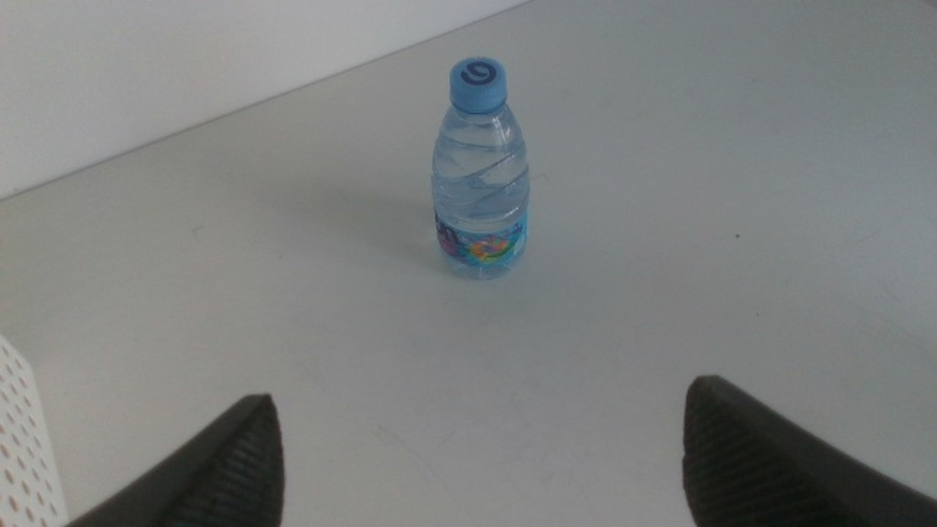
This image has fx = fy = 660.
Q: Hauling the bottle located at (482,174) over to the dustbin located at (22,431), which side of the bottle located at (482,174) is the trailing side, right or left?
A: right
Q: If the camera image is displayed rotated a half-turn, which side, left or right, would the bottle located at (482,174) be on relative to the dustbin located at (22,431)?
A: left
